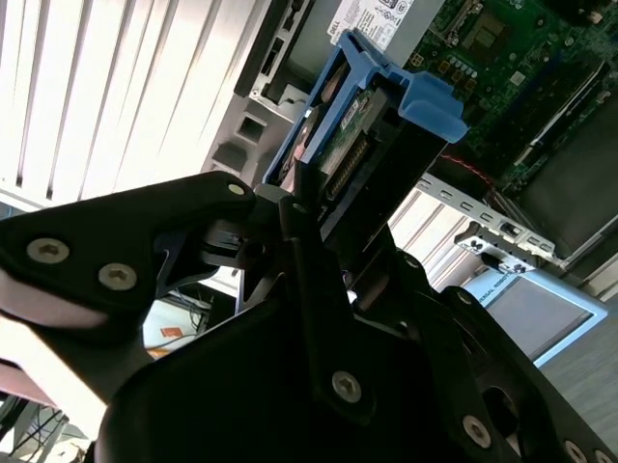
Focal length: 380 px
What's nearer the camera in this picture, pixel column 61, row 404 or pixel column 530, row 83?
pixel column 61, row 404
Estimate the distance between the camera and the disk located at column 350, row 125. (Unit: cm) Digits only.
14.2
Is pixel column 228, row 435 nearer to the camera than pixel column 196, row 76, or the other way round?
pixel column 228, row 435
